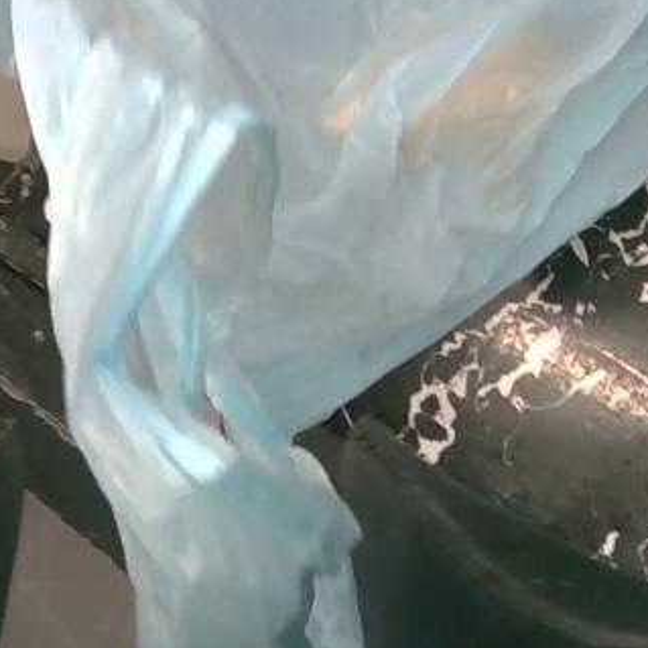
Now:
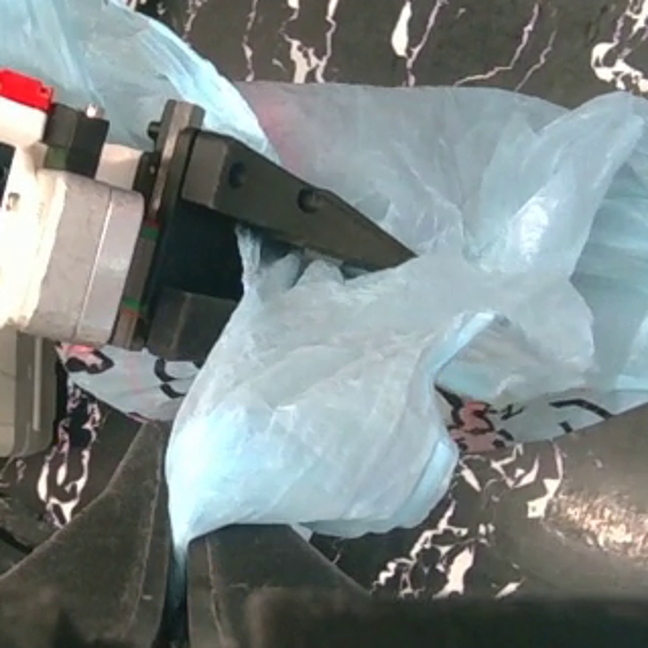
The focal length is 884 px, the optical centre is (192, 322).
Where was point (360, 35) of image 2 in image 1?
out of view
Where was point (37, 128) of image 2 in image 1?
out of view
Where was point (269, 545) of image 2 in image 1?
on the gripper
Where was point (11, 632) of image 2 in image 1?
on the gripper
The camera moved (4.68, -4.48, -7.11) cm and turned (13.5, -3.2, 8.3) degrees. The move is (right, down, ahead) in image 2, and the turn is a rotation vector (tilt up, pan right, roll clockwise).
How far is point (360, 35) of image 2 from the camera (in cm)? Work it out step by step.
In image 1: out of view, so can't triangulate
Depth by eye ≈ 45.9 cm
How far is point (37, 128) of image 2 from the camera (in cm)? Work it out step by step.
In image 1: out of view, so can't triangulate
Depth by eye ≈ 21.9 cm
